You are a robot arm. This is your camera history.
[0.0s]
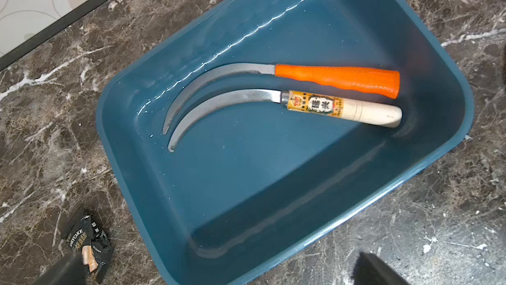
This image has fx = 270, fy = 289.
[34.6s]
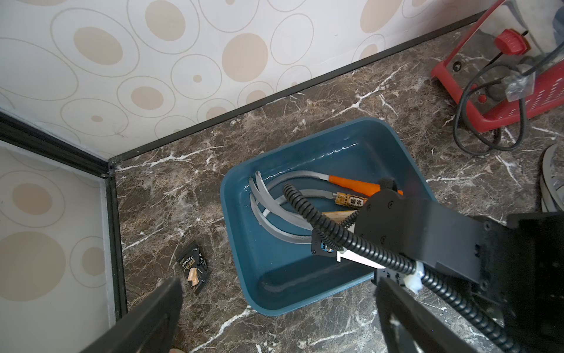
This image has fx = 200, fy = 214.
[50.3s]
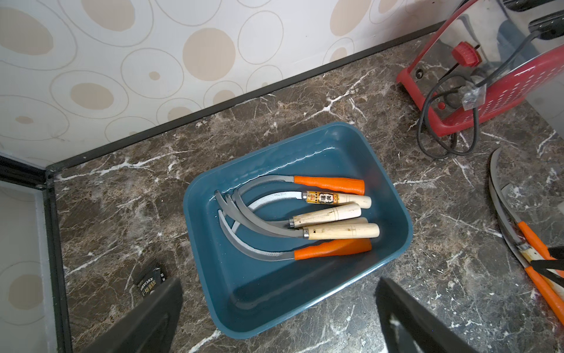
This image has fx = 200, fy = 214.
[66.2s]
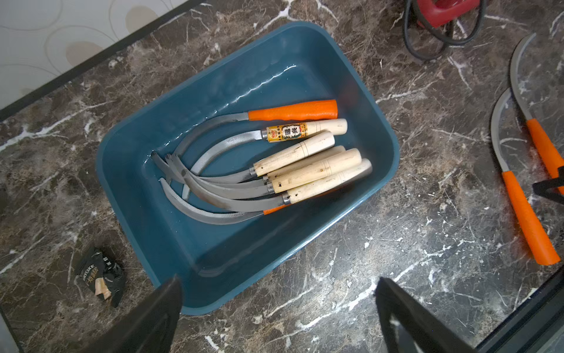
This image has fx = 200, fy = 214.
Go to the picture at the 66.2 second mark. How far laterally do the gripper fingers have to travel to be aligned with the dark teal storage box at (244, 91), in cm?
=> 5.8 cm to the left
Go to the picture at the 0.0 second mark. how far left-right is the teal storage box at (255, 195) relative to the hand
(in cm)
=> 4.3 cm to the right
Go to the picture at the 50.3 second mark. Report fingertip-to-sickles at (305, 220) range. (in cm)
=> approx. 27.6 cm
